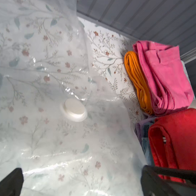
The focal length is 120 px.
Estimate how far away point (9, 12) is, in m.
0.29
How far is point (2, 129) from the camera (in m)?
0.23
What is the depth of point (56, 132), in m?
0.27
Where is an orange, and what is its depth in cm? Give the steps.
Position in the image: (136, 82)
Edge pixels: (127, 51), (150, 114)
Size in pixels = √((150 − 127)² + (114 − 51)²) = 67 px
Physical size ≈ 21.6 cm
Distance from the camera = focal length × physical size ÷ size in pixels = 120 × 21.6 ÷ 67 = 38.7 cm
